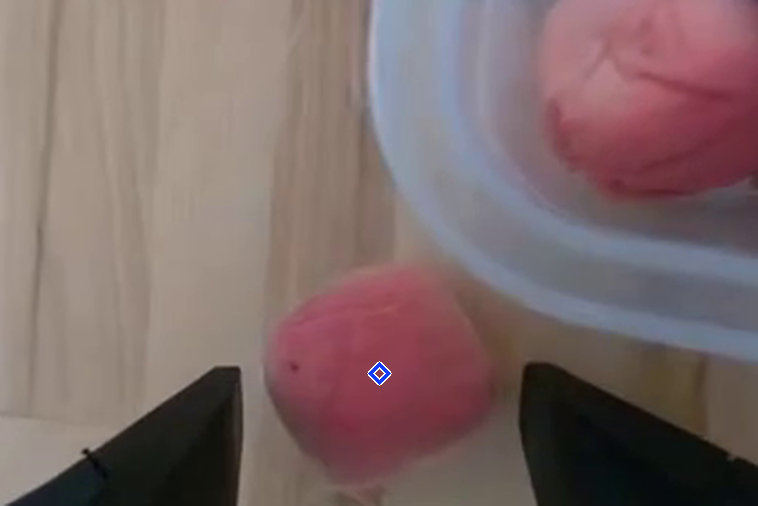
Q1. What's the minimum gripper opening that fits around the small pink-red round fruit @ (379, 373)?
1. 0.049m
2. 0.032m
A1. 2

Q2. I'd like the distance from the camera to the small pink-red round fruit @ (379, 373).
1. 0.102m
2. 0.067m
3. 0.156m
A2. 1

